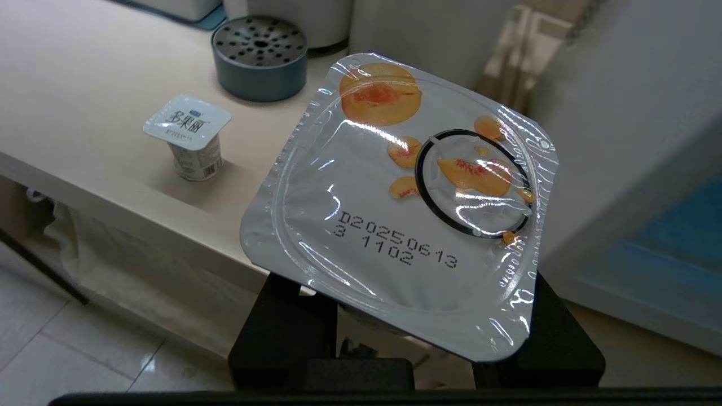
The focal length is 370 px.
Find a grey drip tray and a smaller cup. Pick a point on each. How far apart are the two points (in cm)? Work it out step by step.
Grey drip tray: pixel (260, 56), depth: about 45.3 cm
Smaller cup: pixel (189, 138), depth: about 34.3 cm
Gap in the image plane: about 12.6 cm
Depth gap = 45.3 - 34.3 = 11.0 cm
Straight-line distance = sqrt(gap in the image plane^2 + depth gap^2) = sqrt(12.6^2 + 11.0^2) = 16.7 cm
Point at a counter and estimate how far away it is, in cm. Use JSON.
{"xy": [85, 84], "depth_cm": 44.1}
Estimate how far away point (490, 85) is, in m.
0.566
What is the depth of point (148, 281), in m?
0.792
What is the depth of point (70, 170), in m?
0.368
